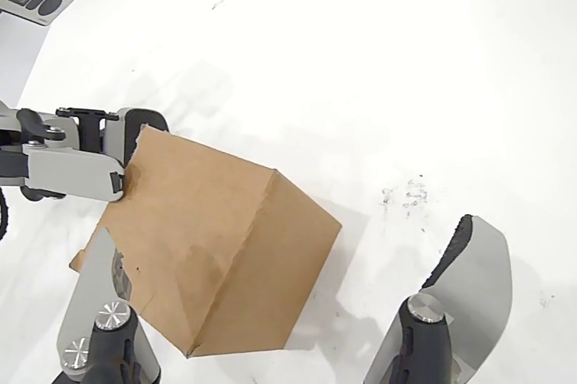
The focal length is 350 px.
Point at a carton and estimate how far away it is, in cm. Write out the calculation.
Location: (225, 250)
Edge pixels: (162, 335), (252, 163)
Apparent size = sqrt((252 - 162)**2 + (335 - 163)**2) = 194 px
Physical size ~ 7.4 cm
Distance = focal length * physical size / apparent size = 350 * 7.4 / 194 = 13.4 cm
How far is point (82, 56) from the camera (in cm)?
44.2
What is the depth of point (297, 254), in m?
0.16
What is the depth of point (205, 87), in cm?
29.7
